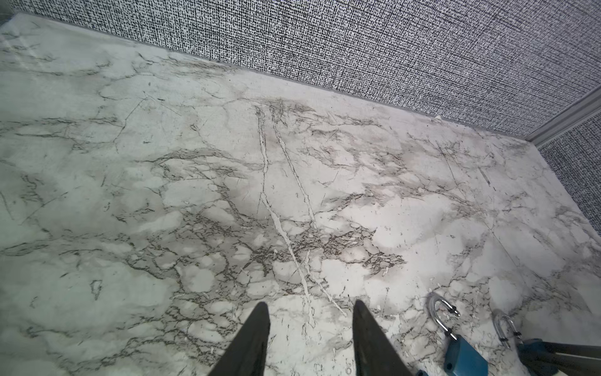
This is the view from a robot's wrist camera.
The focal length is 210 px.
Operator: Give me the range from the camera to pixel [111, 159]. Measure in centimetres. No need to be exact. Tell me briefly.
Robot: About 24 cm.
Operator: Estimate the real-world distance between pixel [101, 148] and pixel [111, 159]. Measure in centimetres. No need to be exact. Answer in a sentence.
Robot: That's roughly 2 cm.
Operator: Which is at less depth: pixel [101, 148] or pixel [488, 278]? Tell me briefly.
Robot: Pixel [101, 148], by the look of it.
